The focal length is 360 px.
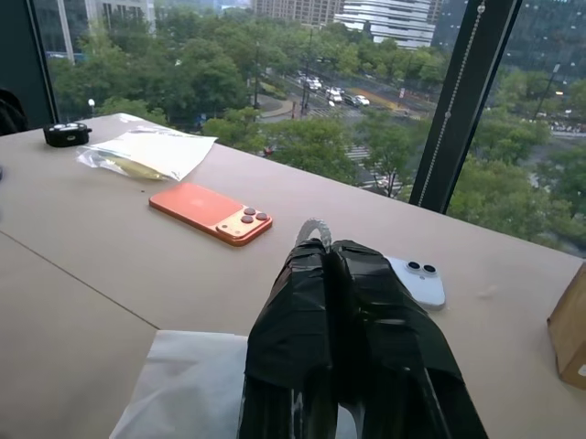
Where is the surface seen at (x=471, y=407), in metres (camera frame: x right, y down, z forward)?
(0.028, 0.029, 0.056)

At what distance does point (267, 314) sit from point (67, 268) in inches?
14.91

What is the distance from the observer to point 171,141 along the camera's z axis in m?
0.71

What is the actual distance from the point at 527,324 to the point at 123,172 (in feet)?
1.93

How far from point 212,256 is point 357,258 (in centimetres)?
35.9

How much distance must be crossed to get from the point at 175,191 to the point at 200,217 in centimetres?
8.7

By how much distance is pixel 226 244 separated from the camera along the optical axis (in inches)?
17.57

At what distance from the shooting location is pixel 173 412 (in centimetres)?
23.2

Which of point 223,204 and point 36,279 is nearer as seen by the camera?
point 36,279

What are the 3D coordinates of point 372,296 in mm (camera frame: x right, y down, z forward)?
(15, 14, 67)

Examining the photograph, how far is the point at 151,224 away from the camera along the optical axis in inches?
18.54

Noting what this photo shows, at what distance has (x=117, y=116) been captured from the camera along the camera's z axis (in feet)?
2.84

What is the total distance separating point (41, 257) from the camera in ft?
1.26

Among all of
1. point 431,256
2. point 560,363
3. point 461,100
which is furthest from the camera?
point 461,100

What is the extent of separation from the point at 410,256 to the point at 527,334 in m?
0.15

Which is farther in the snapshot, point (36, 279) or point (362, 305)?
point (36, 279)

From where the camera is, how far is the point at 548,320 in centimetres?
37.9

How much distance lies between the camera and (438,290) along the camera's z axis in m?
0.40

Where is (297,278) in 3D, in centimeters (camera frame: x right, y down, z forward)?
(0.2, 1.1, 7.3)

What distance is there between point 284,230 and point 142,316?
219 mm

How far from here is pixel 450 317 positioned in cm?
37.0

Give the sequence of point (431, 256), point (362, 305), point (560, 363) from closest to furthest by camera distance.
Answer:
1. point (362, 305)
2. point (560, 363)
3. point (431, 256)

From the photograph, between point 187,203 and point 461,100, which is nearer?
point 187,203
